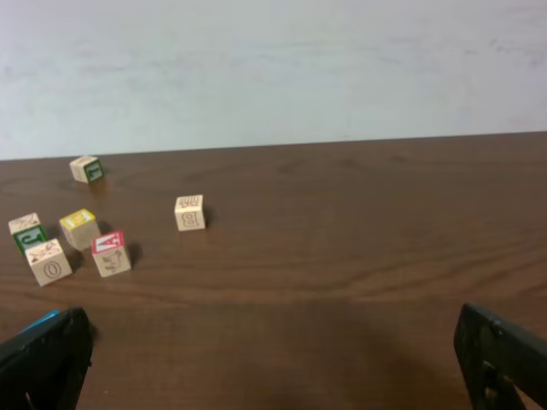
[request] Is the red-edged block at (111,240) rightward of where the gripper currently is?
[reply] no
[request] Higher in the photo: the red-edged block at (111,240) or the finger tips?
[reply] the red-edged block at (111,240)
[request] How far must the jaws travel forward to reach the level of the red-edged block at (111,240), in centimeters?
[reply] 24.3 cm
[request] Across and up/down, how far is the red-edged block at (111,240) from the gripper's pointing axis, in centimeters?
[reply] 15.4 cm left / 11.3 cm down
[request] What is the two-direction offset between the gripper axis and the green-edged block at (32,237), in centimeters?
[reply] 25.7 cm left / 12.9 cm down
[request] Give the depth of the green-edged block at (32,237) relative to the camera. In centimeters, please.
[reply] 40.1 cm
